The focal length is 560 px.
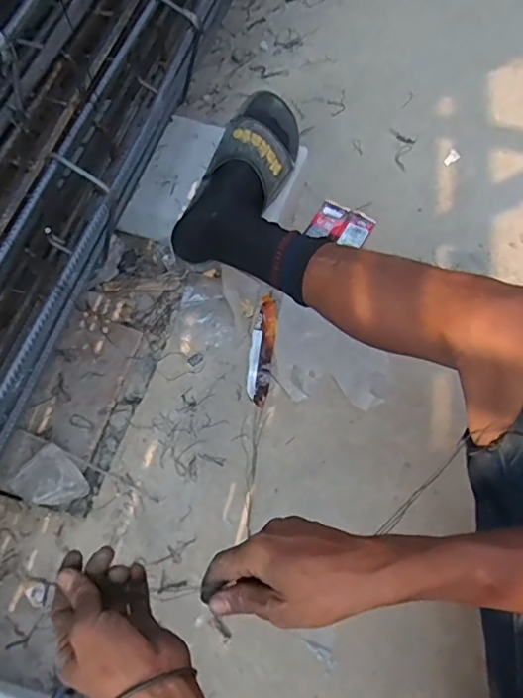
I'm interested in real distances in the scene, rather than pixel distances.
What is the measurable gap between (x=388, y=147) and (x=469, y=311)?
54.1cm

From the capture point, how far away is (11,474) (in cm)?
72.1

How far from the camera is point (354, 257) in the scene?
0.61 metres

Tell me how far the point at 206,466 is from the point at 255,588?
32.1 centimetres

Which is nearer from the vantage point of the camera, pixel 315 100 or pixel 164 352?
pixel 164 352

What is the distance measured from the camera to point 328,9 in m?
1.14

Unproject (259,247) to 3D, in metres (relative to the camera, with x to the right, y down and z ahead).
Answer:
(-0.003, -0.127, 0.696)

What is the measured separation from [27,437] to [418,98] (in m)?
0.88

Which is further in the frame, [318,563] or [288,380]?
[288,380]

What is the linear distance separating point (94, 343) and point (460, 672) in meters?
0.61

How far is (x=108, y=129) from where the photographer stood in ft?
2.51

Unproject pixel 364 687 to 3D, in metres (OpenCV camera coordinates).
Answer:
(0.110, 0.362, 0.596)

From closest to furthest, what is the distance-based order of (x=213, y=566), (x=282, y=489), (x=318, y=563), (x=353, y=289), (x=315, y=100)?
(x=318, y=563) → (x=213, y=566) → (x=353, y=289) → (x=282, y=489) → (x=315, y=100)

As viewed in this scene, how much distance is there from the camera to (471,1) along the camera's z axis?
114.6 centimetres

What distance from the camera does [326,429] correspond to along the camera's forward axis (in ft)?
2.42

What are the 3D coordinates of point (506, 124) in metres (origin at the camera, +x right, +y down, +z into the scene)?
(0.440, -0.403, 1.001)

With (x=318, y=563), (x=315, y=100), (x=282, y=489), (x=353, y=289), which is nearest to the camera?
(x=318, y=563)

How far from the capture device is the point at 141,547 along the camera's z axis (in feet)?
2.21

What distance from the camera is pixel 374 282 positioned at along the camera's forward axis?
0.58 m

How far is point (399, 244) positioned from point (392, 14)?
55.0cm

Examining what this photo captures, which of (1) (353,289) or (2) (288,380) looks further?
(2) (288,380)

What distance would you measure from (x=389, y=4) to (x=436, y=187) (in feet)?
1.62

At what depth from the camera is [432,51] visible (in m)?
1.06
